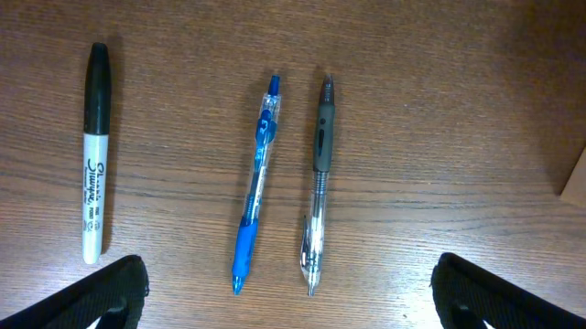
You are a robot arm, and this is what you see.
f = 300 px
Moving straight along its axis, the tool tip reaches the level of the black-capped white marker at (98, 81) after 0.097 meters.
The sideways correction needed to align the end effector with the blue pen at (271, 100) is 0.012 meters to the left.
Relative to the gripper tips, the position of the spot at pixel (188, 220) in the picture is higher.
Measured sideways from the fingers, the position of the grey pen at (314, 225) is 0.014 meters to the right.
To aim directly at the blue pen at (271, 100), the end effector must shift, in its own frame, up.
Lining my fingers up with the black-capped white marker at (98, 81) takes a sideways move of 0.108 meters to the left.
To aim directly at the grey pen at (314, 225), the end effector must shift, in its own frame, down.
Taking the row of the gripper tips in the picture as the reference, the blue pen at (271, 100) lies above it.
